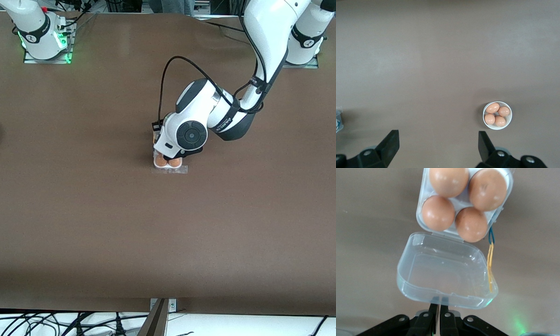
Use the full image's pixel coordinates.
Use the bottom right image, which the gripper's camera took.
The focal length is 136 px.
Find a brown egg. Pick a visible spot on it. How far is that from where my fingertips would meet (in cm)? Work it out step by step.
Where the fingertips would meet: at (440, 304), depth ≈ 16.4 cm
Brown egg: at (438, 214), depth ≈ 16.2 cm
Forward = object depth - fingertip depth = 16.2 - 16.4 = -0.2 cm
Right of the fingertips ≈ -0.2 cm
Down from the fingertips ≈ -10.9 cm
Straight-line distance = √(forward² + right² + down²) = √((-0.2)² + (-0.2)² + (-10.9)²) = 10.9 cm
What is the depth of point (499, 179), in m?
0.145
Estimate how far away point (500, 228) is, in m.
0.232
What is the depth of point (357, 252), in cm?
26.0
